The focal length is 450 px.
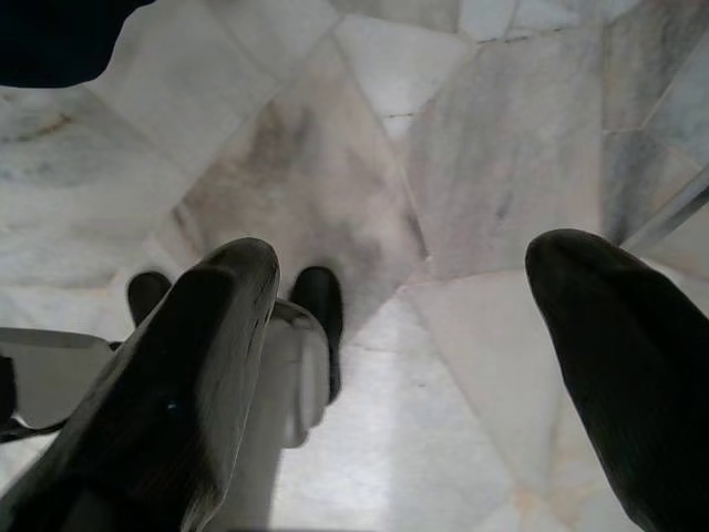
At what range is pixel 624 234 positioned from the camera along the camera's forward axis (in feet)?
2.065

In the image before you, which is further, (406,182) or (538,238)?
(406,182)

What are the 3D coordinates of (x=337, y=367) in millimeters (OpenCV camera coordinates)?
(-27, 153, 635)

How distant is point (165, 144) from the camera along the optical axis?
62.3 cm

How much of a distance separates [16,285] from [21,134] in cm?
21.3

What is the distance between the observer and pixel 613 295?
71 millimetres

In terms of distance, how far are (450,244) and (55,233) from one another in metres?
0.559

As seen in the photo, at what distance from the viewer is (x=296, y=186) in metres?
0.626

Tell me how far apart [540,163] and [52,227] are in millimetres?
693

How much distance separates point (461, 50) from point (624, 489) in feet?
2.113

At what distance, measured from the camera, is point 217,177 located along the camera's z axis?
2.050 ft

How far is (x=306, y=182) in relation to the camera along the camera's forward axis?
0.625 meters

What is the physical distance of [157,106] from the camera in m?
0.620

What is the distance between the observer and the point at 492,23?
61.4 cm

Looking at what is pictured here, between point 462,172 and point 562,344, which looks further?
point 462,172

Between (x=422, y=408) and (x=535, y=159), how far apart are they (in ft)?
1.267

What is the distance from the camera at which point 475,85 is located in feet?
2.029

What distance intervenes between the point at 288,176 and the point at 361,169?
4.04 inches

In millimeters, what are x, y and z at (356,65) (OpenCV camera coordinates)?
(-1, -267, 616)

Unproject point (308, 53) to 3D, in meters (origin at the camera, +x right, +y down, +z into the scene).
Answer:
(-0.066, -0.284, 0.615)

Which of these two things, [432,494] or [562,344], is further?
[432,494]
